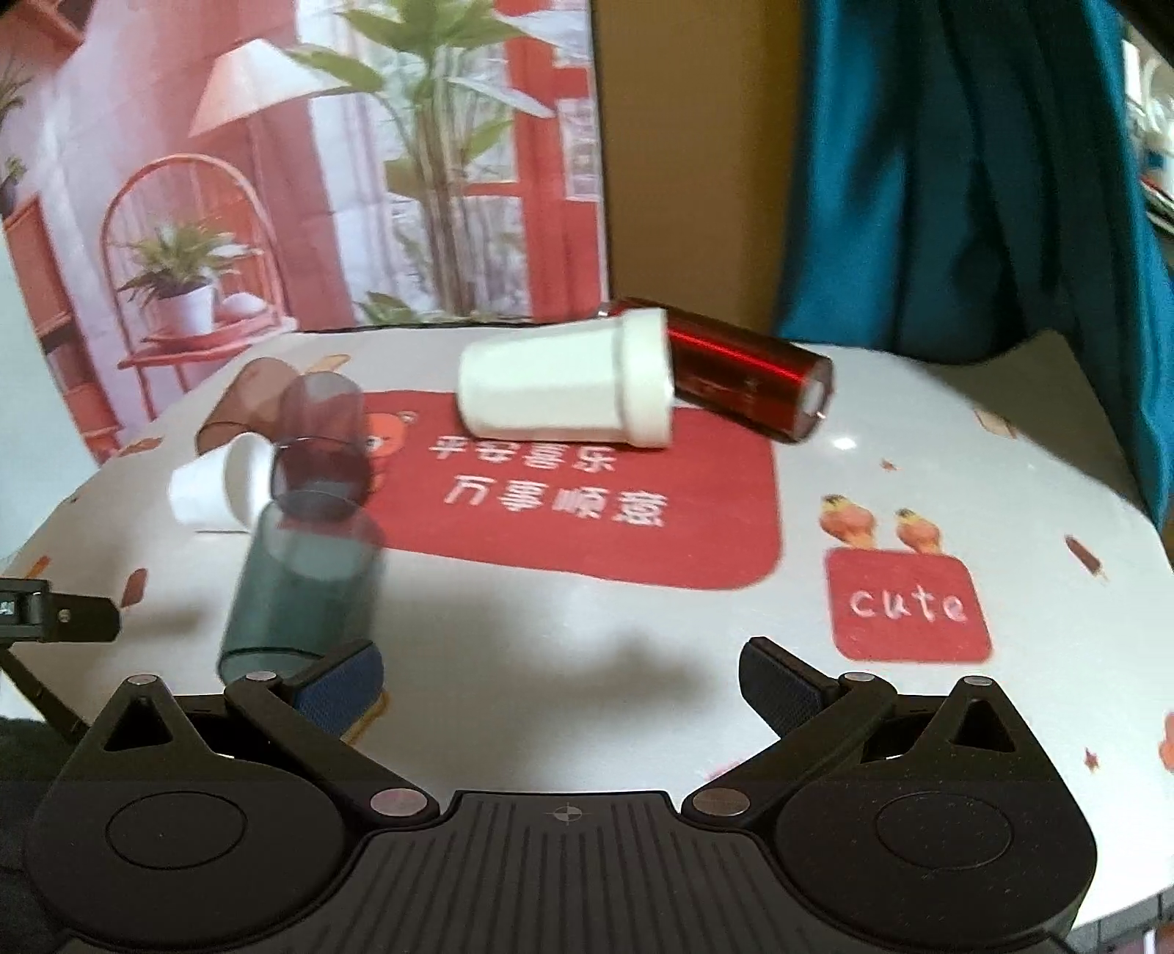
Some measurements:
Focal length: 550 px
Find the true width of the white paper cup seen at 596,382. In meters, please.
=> 0.07
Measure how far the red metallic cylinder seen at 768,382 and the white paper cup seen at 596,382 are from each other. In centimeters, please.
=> 12
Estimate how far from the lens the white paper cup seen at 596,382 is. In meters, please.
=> 0.32
